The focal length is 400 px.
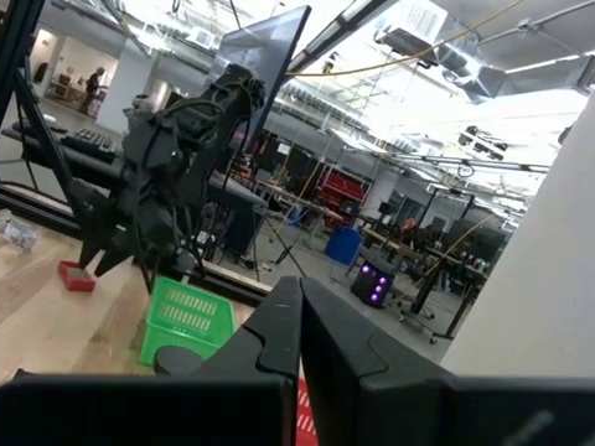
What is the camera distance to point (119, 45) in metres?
4.086

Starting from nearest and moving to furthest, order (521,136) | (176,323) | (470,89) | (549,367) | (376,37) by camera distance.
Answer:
(549,367) < (176,323) < (376,37) < (470,89) < (521,136)

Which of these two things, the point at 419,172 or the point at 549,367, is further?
the point at 419,172

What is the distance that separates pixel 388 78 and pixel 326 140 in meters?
0.953

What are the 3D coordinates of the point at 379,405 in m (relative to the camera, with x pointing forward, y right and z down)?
(0.053, 0.011, 0.024)

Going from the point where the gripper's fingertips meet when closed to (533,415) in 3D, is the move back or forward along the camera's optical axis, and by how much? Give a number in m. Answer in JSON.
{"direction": "back", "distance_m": 0.072}

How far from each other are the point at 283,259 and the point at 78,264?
387.9 centimetres

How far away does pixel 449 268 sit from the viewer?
15.482ft

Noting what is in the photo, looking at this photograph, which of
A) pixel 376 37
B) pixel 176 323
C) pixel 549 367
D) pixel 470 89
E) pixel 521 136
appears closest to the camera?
pixel 549 367

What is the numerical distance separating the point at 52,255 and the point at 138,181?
0.211m

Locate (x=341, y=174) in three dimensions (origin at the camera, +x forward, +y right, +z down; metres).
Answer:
(4.762, 0.500, -0.570)

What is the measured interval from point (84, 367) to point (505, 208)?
491.0cm

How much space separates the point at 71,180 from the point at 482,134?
467.1cm

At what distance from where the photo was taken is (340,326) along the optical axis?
7.6 cm

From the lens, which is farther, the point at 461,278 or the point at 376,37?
the point at 461,278

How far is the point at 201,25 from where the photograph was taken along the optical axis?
13.799ft

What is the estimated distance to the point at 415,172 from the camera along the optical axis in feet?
15.779

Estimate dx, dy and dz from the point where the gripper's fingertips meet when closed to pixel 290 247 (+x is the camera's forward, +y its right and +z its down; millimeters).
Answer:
(4504, -88, 256)

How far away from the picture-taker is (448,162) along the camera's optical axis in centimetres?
475.1

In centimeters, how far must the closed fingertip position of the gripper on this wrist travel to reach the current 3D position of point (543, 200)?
25.4

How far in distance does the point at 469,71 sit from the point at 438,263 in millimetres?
1982

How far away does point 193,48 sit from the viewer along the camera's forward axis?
167.35 inches

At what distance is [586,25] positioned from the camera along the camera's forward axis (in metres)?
3.069

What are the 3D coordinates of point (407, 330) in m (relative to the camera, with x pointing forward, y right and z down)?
(4.412, 1.160, 1.146)

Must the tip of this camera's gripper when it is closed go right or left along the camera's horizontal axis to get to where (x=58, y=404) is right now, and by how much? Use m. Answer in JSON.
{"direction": "left", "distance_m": 0.022}

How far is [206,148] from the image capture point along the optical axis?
597 mm

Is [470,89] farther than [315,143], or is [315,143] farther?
[315,143]
